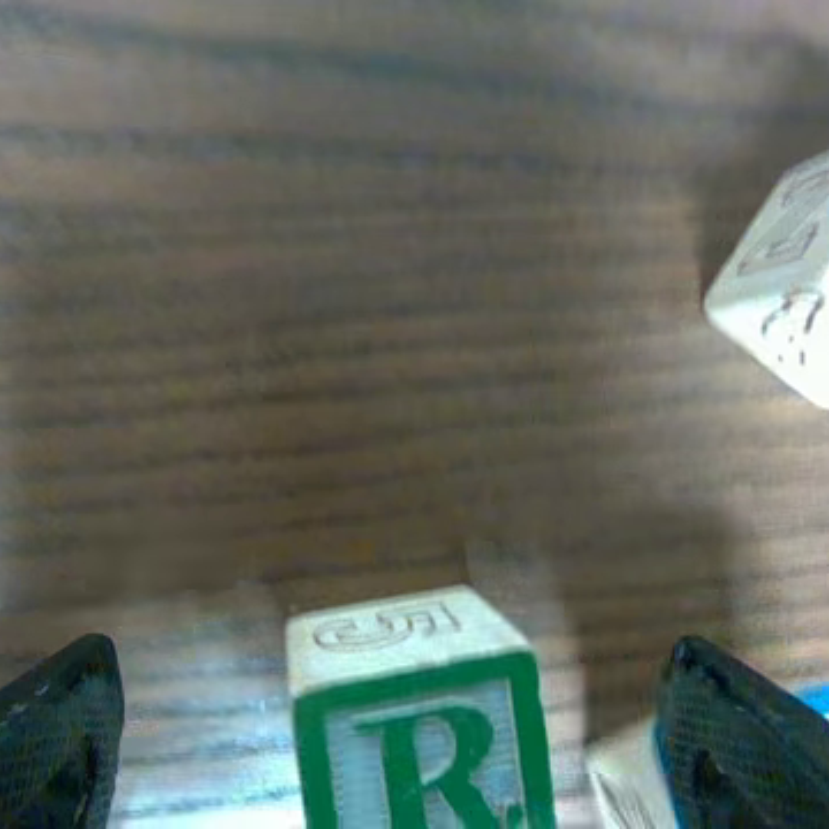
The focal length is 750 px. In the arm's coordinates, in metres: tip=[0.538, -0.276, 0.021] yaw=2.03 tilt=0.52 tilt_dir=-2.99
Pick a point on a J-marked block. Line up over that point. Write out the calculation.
J-marked block: at (413, 666)
Where the gripper would land: (378, 680)
Error right in the image ≈ 0.003 m
Error up in the image ≈ 0.003 m
Image right, in the arm's axes = (cos(yaw), sin(yaw)) = (cos(2.03), sin(2.03)) = (-0.443, 0.896)
Image up, in the arm's axes = (-sin(yaw), cos(yaw)) = (-0.896, -0.443)
Move = error right · image right + error up · image up = 0.003 · (-0.443, 0.896) + 0.003 · (-0.896, -0.443) = (-0.004, 0.001) m
Target = tip + move = (0.538, -0.276) + (-0.004, 0.001) = (0.534, -0.275) m
Distance to move = √((-0.004)² + 0.001²) = 0.004 m
Lined up before the move (within 0.02 m)? 0.004 < 0.02, so yes
